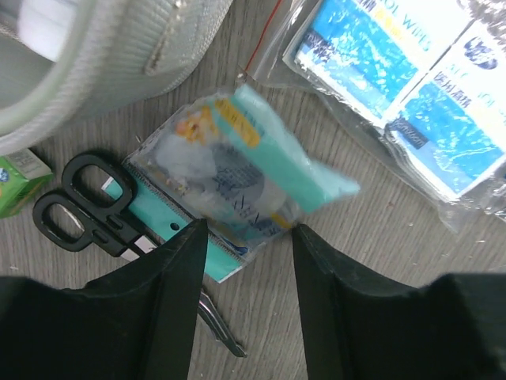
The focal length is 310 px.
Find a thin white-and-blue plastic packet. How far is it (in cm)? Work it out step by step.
Position in the image: (227, 164)
Edges: (174, 114), (295, 223)
Size in the image = √((295 − 174)² + (223 − 114)²) = 163 px
Real size ≈ 6.7 cm
Distance from the camera = focal length × real size ÷ size in the image = 310 × 6.7 ÷ 163 = 12.7 cm
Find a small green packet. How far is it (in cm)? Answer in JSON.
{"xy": [24, 173], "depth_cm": 13.2}
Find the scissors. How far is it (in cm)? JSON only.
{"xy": [107, 225], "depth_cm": 15.6}
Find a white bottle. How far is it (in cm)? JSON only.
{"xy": [46, 20], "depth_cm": 8.1}
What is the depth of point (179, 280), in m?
0.094
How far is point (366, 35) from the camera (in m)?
0.107
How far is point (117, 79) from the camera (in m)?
0.055
